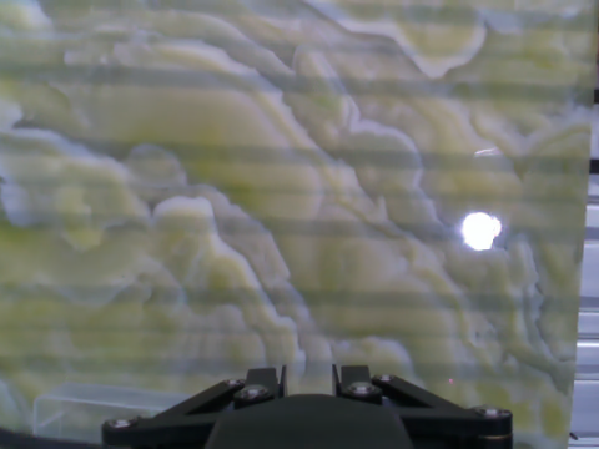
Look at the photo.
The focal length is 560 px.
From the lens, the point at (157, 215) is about 0.313 m away.
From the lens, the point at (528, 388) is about 0.322 m away.
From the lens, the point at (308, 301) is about 0.317 m away.
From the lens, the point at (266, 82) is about 0.309 m away.
